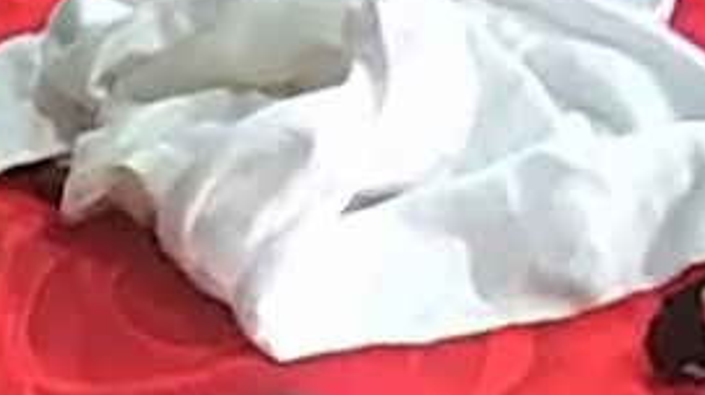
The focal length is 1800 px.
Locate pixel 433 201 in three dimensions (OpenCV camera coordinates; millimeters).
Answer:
(19, 1, 432)

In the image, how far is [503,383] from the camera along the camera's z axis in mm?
401

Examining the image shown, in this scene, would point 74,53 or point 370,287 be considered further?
point 74,53

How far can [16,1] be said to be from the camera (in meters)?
0.566

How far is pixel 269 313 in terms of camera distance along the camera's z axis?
0.387 meters

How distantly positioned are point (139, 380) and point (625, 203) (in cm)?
12.0

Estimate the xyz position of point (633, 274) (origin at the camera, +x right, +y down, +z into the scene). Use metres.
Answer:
(0.064, 0.017, 0.420)

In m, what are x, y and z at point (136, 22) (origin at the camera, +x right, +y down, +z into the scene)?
(-0.055, -0.045, 0.456)

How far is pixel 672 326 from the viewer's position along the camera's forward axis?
394mm

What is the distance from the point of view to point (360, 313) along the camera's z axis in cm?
41.4

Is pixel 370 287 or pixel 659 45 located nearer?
pixel 370 287

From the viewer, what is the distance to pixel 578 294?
418 millimetres

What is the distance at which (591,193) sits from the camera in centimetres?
42.1

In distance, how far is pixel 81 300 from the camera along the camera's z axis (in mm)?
416

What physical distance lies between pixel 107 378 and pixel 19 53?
0.423 ft

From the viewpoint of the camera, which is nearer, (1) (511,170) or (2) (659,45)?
(1) (511,170)

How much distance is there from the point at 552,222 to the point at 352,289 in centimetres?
4.9

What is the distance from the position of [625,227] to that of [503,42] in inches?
3.16

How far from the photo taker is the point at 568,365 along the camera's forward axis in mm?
404

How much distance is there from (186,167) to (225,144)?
0.49 inches
